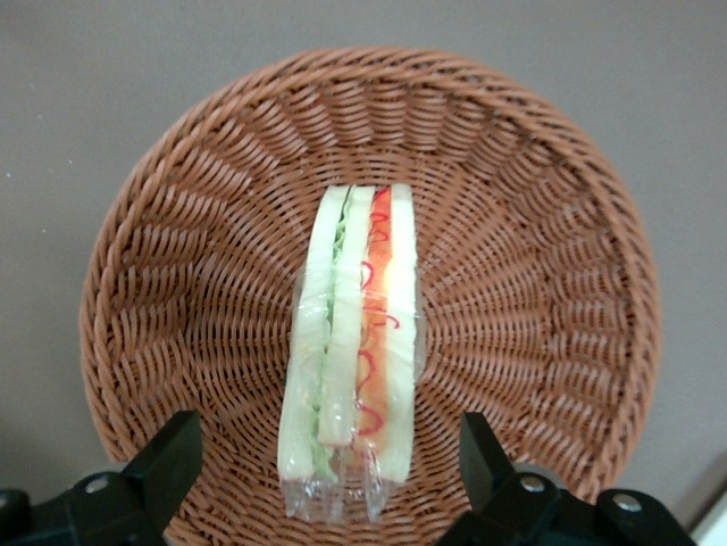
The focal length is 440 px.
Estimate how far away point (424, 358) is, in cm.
17.8
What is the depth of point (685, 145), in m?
0.276
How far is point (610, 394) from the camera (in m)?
0.234
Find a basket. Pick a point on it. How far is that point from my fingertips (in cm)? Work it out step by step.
Where the fingertips would meet: at (333, 420), depth ~ 16.3 cm
Basket: at (539, 278), depth ~ 26.2 cm
Forward = object depth - fingertip depth = 26.2 - 16.3 = 9.9 cm
Right of the fingertips ~ 11.5 cm
Down from the fingertips ~ -5.3 cm
Straight-line distance = sqrt(forward**2 + right**2 + down**2) = sqrt(9.9**2 + 11.5**2 + (-5.3)**2) = 16.1 cm
